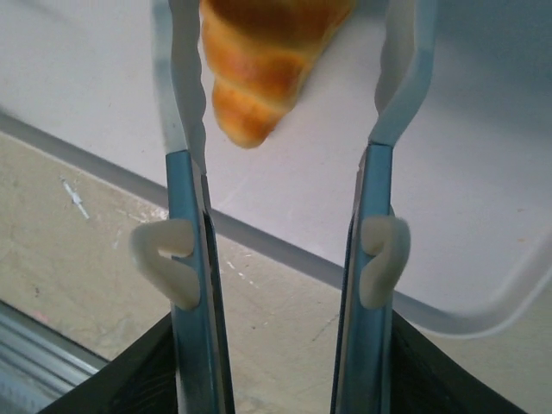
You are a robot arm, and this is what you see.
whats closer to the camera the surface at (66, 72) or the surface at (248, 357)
surface at (66, 72)
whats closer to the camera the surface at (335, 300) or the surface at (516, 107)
surface at (516, 107)
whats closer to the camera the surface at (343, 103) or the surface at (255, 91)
surface at (255, 91)
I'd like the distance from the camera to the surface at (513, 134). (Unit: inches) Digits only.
6.0
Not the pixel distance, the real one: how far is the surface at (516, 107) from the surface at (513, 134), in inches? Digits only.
0.5
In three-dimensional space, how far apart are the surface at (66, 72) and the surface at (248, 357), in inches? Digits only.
9.2
